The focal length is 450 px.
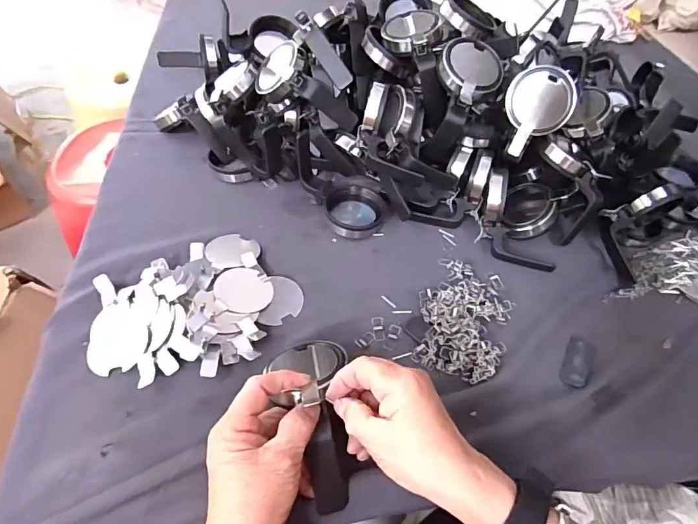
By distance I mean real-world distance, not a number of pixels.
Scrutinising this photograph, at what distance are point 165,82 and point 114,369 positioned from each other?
1.622 ft

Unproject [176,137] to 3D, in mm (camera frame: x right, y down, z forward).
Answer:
(-229, -168, 625)

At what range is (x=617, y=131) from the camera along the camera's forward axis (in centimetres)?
60.5

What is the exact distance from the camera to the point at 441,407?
0.310m

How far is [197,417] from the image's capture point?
14.83 inches

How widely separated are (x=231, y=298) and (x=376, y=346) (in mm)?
149

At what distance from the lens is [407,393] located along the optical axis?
301 millimetres

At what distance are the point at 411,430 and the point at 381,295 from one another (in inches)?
7.66

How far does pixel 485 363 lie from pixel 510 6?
0.801 meters

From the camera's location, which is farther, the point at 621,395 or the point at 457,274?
the point at 457,274

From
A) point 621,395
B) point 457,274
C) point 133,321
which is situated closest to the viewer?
point 621,395

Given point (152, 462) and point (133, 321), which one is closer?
point (152, 462)

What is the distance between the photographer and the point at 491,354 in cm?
41.7

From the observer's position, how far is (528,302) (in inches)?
18.26

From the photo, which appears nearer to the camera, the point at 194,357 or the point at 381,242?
the point at 194,357

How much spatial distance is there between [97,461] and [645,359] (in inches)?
19.32

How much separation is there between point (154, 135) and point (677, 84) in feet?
3.020

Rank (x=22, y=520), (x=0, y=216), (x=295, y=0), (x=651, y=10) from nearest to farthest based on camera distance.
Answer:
(x=22, y=520) < (x=295, y=0) < (x=0, y=216) < (x=651, y=10)

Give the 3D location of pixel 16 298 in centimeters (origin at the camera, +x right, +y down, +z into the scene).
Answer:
(-42.4, 4.7, 61.8)

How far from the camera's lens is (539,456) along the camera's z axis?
0.376 meters

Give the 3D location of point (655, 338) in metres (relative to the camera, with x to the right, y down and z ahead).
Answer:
(0.315, 0.078, 0.432)

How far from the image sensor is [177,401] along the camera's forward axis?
0.391m

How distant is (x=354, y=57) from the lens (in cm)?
55.9
